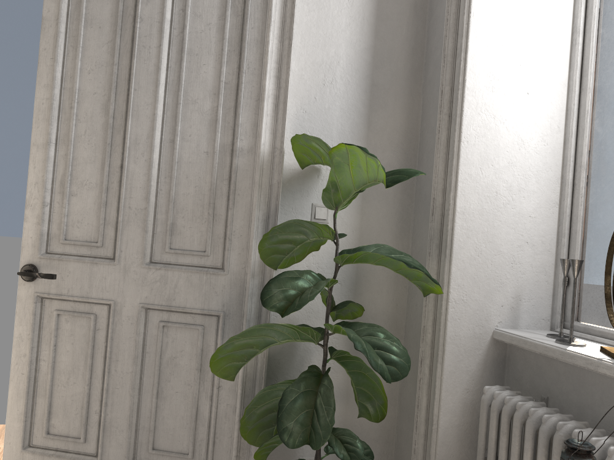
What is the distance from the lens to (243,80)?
2278 mm

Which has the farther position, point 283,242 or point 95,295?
point 95,295

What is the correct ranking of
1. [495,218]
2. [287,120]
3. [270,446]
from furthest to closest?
[287,120] → [495,218] → [270,446]

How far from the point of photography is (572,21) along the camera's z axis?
220 cm

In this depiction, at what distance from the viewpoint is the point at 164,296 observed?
2.30 metres

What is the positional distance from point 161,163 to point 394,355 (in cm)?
128

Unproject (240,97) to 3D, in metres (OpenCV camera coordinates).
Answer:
(-0.28, -0.56, 2.28)

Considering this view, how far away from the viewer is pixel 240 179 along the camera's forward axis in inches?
89.2

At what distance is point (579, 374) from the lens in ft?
5.74

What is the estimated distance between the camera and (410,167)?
95.3 inches

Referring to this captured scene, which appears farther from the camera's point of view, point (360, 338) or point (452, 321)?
point (452, 321)

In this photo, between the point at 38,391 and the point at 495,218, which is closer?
the point at 495,218

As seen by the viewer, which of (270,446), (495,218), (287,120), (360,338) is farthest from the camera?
(287,120)

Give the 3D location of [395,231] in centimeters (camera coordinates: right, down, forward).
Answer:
(39, 1, 240)

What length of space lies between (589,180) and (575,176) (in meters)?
0.06

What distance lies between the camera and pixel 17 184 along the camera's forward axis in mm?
39064

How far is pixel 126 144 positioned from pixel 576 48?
74.4 inches

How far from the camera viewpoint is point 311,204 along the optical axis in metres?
2.31

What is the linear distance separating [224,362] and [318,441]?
19.9 inches

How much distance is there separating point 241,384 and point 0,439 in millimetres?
1700

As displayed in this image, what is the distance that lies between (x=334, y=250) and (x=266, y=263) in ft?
1.11

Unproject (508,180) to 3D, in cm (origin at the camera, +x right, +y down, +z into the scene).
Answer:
(79, -19, 213)

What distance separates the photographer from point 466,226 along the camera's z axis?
81.9 inches
